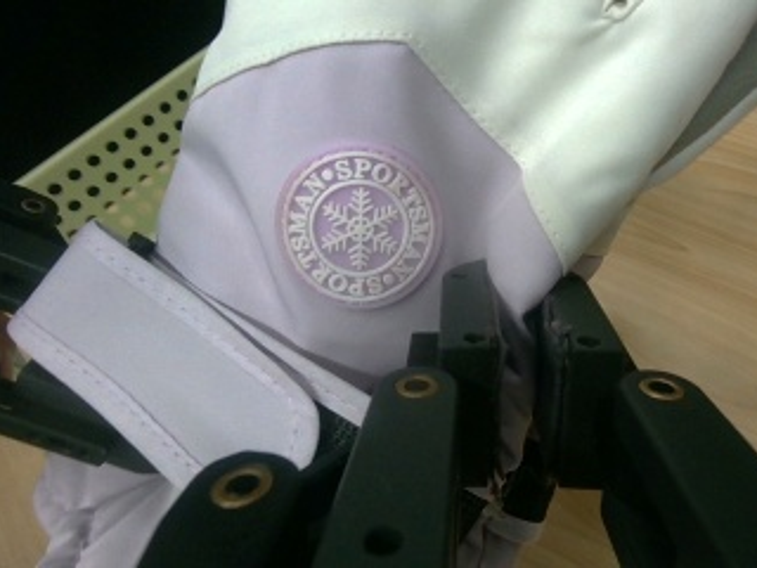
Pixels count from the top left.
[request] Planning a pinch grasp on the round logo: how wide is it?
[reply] about 29 millimetres
